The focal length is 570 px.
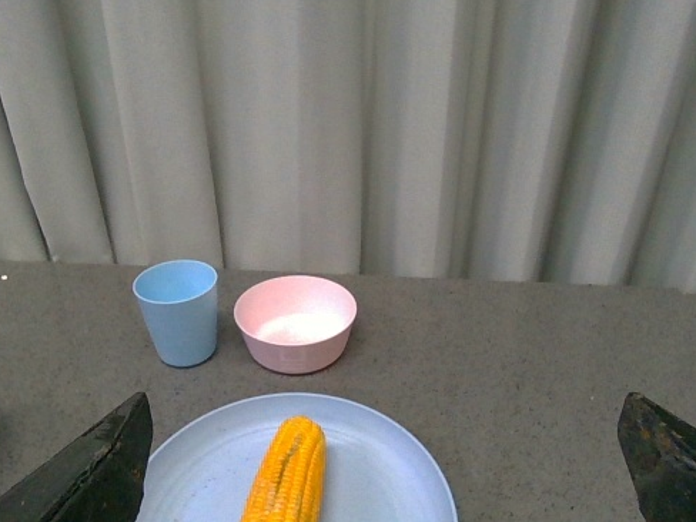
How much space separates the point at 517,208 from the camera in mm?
677

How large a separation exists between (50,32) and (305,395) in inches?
18.21

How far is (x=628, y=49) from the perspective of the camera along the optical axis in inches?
23.33

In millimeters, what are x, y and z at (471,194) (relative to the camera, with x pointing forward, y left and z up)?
(700, -150, 80)

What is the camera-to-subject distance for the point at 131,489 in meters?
0.088

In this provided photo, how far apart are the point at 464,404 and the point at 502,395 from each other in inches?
1.56

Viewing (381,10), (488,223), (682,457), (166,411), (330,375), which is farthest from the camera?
(488,223)

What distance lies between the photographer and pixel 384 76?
2.039 feet

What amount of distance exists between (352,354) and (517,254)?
0.260 metres

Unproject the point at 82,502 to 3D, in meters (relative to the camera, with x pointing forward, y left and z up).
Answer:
(0.073, 0.036, -0.032)

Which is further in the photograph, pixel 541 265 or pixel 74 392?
pixel 541 265

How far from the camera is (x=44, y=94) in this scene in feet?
1.991

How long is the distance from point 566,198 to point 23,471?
631mm

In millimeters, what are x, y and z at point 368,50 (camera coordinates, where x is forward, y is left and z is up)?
(609, -22, 223)

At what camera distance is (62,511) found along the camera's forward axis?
69 millimetres

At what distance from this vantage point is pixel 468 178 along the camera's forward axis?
2.251 feet

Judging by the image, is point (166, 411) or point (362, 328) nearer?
point (166, 411)

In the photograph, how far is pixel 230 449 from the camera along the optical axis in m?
0.444

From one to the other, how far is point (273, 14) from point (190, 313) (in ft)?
0.991

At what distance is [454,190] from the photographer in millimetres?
672

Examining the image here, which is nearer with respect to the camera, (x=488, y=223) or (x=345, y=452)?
(x=345, y=452)

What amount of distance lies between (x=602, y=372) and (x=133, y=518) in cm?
54.2

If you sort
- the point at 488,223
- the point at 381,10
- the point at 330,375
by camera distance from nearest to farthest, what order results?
the point at 330,375 < the point at 381,10 < the point at 488,223
